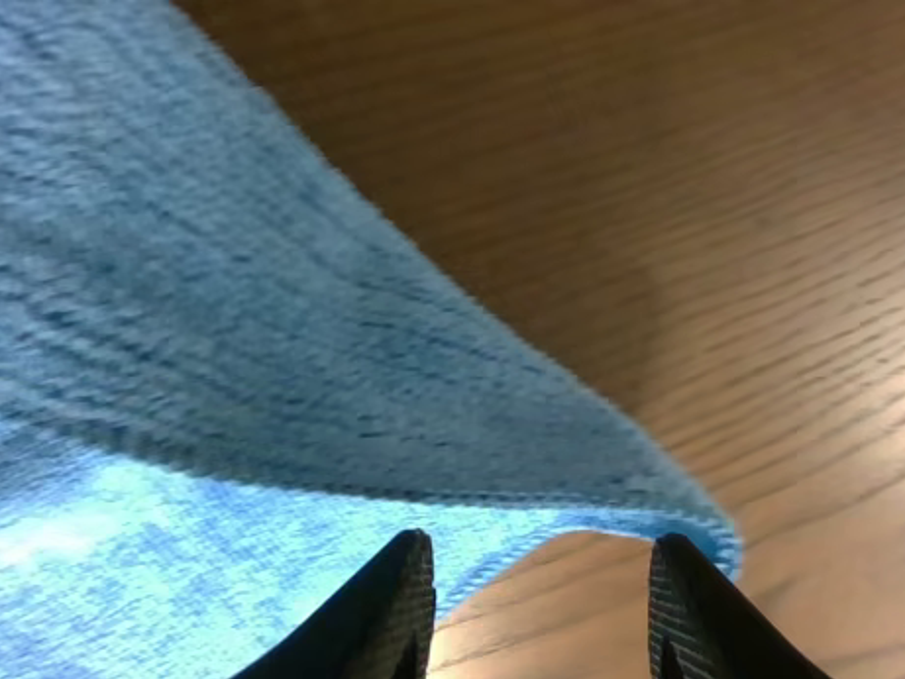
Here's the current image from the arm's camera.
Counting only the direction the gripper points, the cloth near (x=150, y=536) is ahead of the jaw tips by 0.029 metres.
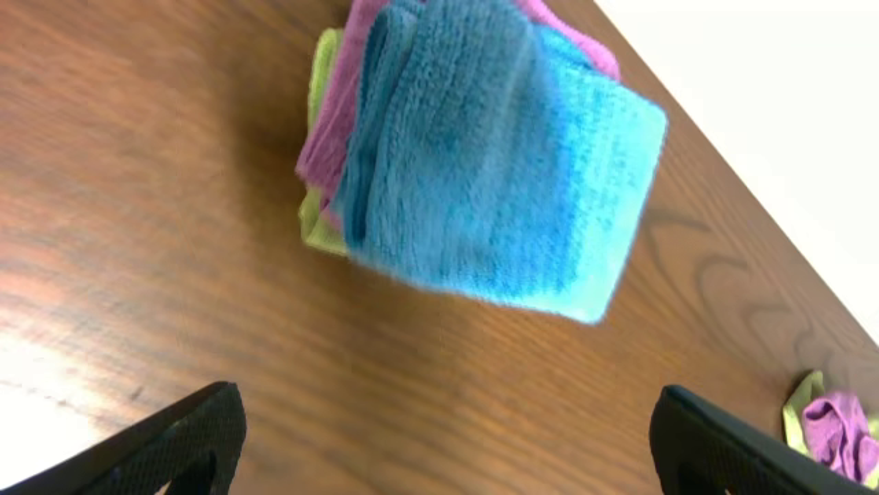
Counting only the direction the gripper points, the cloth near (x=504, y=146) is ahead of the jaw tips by 0.109 metres.
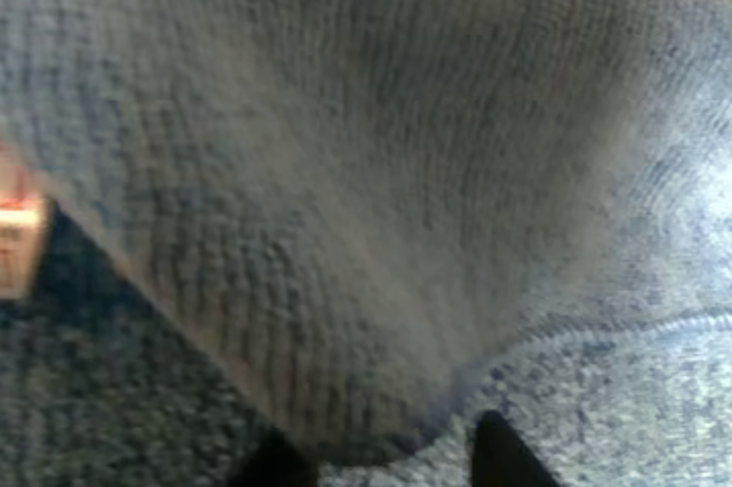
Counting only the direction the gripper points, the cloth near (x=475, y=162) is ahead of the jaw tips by 0.027 metres.
